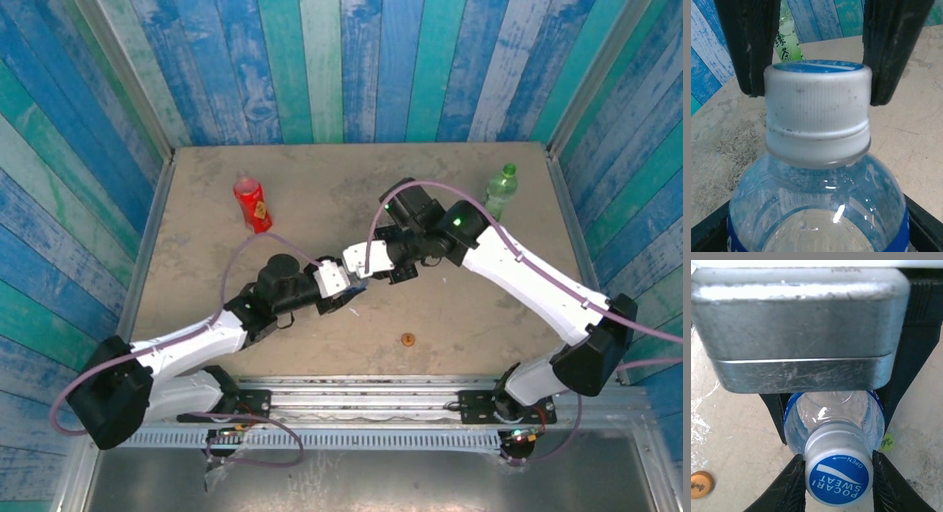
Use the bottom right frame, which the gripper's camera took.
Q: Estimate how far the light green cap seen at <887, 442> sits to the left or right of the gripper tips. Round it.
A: Roughly 8cm to the right.
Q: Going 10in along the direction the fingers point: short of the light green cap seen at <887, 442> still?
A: Nope
